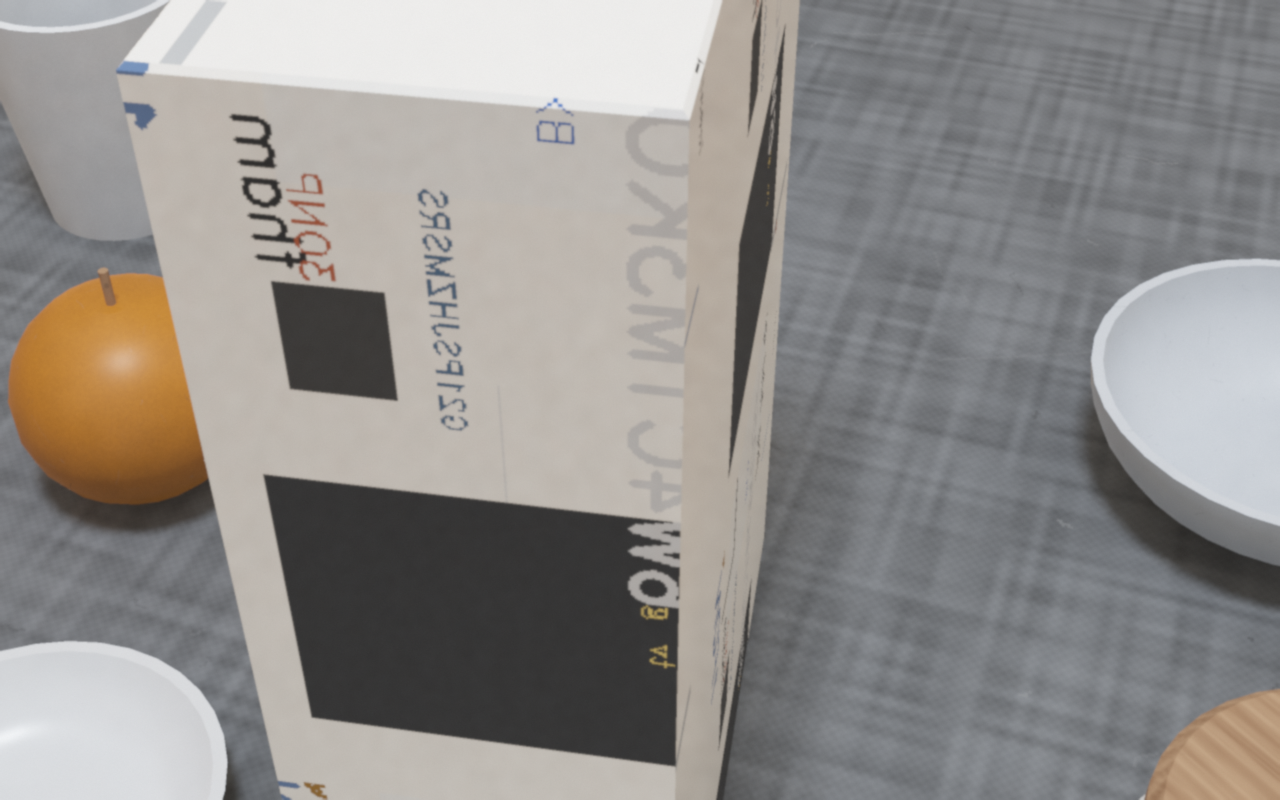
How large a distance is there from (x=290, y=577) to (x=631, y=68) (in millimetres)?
90

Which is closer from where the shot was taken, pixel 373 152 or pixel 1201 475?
pixel 373 152

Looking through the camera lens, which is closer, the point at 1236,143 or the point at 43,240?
the point at 43,240

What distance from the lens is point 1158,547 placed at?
443mm

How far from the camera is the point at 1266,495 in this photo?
1.484ft

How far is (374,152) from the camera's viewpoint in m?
0.182

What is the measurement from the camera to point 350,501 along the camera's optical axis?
218 mm

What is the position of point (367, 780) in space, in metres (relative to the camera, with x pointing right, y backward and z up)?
(-0.041, -0.258, -0.057)

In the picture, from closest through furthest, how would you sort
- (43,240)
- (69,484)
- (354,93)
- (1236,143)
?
(354,93) < (69,484) < (43,240) < (1236,143)

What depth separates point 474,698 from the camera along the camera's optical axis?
0.789 feet

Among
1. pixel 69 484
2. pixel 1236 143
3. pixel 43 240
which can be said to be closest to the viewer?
pixel 69 484

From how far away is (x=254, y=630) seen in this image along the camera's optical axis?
0.239m

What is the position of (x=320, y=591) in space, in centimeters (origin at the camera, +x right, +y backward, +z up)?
(-4.3, -23.1, -2.6)

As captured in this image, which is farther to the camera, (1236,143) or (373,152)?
(1236,143)

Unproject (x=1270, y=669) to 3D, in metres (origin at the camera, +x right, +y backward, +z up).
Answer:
(0.152, -0.412, -0.065)

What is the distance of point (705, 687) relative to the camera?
286mm

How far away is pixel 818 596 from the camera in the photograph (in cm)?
43.0

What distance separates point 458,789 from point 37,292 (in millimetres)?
328

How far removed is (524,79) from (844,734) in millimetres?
254

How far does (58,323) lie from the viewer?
1.399 feet

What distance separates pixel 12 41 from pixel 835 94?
0.921ft

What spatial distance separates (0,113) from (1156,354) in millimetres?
404

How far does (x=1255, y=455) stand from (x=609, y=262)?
1.074 ft
